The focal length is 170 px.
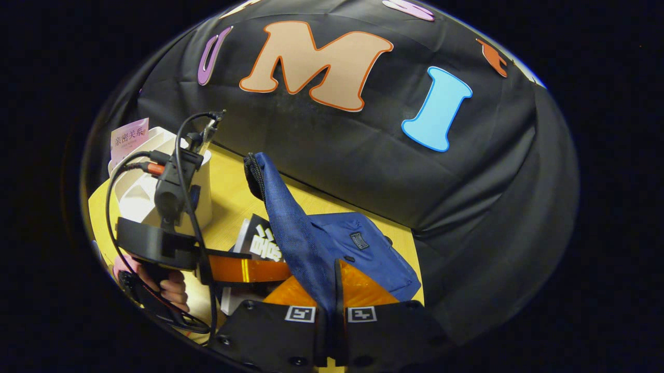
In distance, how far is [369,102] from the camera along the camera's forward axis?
39.1cm

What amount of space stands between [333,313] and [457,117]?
1.884 feet

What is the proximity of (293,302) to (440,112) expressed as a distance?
1.815ft

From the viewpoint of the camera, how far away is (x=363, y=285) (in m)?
0.088

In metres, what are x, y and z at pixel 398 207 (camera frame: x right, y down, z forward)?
(0.237, 0.065, 0.566)

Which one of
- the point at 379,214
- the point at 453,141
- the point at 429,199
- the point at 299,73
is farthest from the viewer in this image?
the point at 379,214

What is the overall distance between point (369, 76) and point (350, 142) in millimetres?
236

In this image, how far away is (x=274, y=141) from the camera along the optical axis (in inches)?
19.63

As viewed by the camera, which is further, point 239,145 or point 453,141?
point 239,145

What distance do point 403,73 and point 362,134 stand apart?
25.4 cm

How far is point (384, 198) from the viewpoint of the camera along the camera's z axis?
554mm

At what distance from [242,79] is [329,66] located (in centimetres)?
26.4

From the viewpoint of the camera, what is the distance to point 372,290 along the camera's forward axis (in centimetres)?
8.2

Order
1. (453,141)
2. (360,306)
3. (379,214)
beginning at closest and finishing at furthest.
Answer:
1. (360,306)
2. (453,141)
3. (379,214)

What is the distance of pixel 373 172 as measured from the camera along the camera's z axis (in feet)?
1.665

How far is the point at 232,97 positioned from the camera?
39.4cm

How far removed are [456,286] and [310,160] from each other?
936mm

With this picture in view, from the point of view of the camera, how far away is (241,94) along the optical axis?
386 mm

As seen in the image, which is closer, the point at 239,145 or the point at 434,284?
the point at 239,145

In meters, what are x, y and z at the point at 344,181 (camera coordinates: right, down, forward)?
(0.038, -0.038, 0.545)

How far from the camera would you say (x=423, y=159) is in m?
0.450

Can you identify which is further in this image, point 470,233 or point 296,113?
point 470,233

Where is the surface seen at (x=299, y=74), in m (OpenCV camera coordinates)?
(-0.091, -0.362, 0.338)
